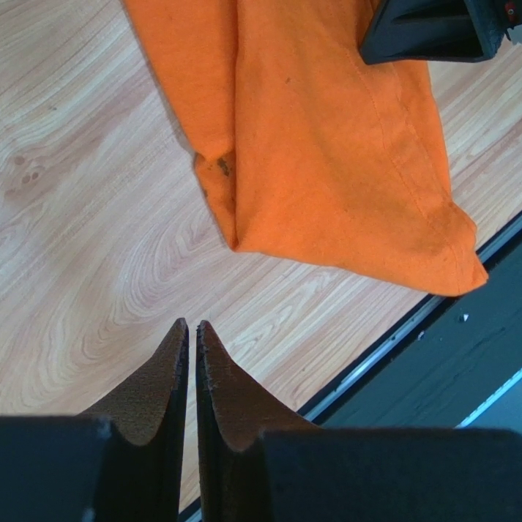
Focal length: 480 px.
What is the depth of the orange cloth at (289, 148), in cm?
31.7
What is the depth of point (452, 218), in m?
0.34
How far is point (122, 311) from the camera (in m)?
0.31
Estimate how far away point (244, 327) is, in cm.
34.3
